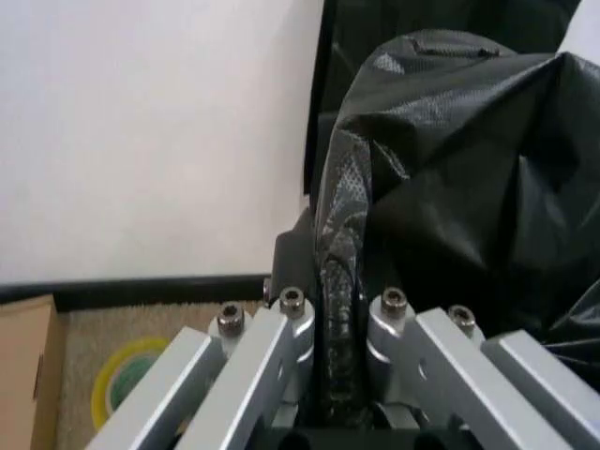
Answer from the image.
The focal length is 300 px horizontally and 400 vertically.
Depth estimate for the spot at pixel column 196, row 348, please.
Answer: 7.6 centimetres
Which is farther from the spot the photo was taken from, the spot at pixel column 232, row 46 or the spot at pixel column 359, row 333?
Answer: the spot at pixel column 232, row 46
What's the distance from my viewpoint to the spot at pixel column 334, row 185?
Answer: 10.9 centimetres
